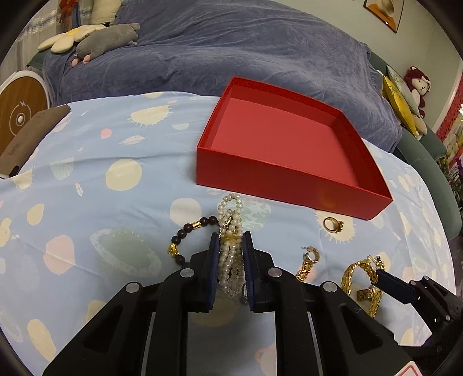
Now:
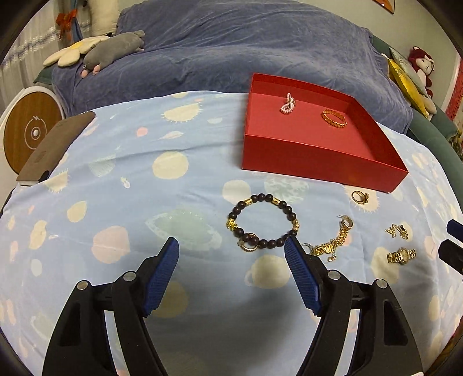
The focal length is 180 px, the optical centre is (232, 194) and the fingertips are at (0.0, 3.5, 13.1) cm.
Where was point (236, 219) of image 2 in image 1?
[179, 244]
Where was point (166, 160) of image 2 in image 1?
[120, 168]
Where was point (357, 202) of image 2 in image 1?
[329, 231]
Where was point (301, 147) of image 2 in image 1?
[264, 166]
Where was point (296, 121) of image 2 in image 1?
[272, 133]
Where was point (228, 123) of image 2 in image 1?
[194, 130]
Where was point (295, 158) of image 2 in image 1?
[259, 177]
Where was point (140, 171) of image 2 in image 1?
[94, 178]
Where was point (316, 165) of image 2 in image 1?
[283, 186]
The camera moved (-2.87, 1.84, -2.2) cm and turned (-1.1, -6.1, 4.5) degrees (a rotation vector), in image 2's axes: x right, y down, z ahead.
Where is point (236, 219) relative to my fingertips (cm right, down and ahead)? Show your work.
In image 1: (179, 244)
Lens distortion: small
Without the rotation = (179, 244) rotated by (1.1, 6.1, -4.5) degrees = (203, 242)
Disparity in x = 203 - 236 = -33 px
Pixels from centre = 203 - 232 = -29 px
Depth = (focal length × move right - pixels from centre × move ahead) / disparity = (180 × (-2.87) - (-29) × (-2.2)) / (-33) = (-516.6 - 63.8) / (-33) = -580.4 / (-33) = 17.6 cm
Right of the camera = (x - centre x) × depth / focal length = (236 - 232) × 17.6 / 180 = 0.4 cm
Down from the camera = (y - centre y) × depth / focal length = (219 - 194) × 17.6 / 180 = 2.4 cm
From the fingertips = (right, down, depth) - fingertips = (0.4, 2.4, 17.6) - (0.0, 3.5, 13.1) = (0.4, -1.1, 4.5) cm
If I closed now, would that point be between the fingertips? no
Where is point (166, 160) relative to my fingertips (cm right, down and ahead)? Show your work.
In image 1: (120, 168)
Lens distortion: too large to triangulate
Depth ≈ 20.9 cm
Right of the camera ≈ -8.2 cm
Down from the camera ≈ -4.3 cm
From the fingertips = (right, down, depth) - fingertips = (-8.2, -4.3, 20.9) - (0.0, 3.5, 13.1) = (-8.2, -7.8, 7.8) cm
If I closed now, would that point be between the fingertips? no
